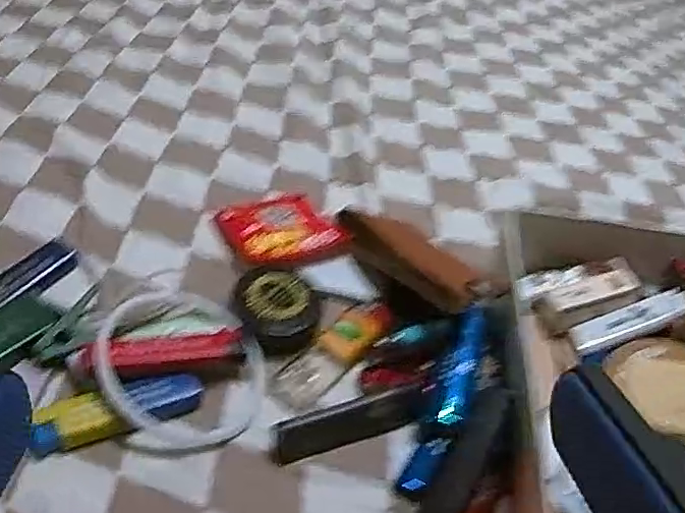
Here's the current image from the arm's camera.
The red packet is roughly seven centimetres across.
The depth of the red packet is thirty-seven centimetres.
